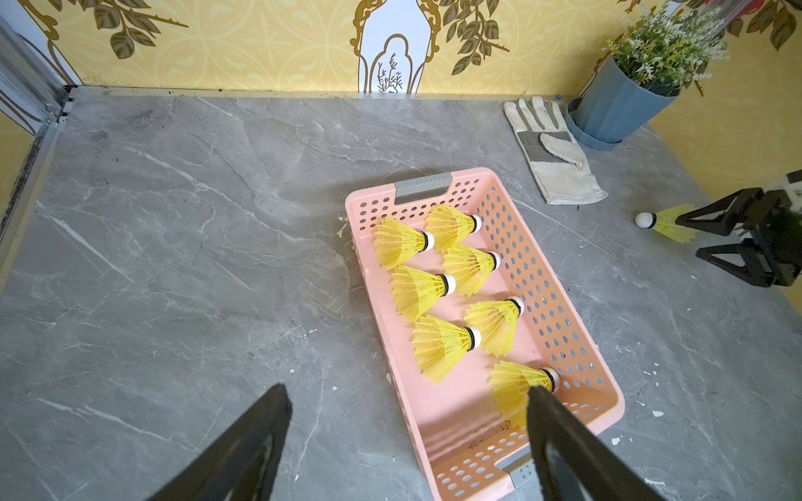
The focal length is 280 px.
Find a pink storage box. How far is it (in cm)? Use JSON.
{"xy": [466, 444], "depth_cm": 30.6}
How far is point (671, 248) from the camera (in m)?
0.497
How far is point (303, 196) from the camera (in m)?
0.405
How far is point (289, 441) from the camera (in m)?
0.279
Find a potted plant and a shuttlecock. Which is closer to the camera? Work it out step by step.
Potted plant: pixel (666, 46), depth ≈ 44.8 cm
Shuttlecock: pixel (444, 341), depth ≈ 30.3 cm
Compare the depths: 30.3 < 44.8
Closer to the camera: shuttlecock
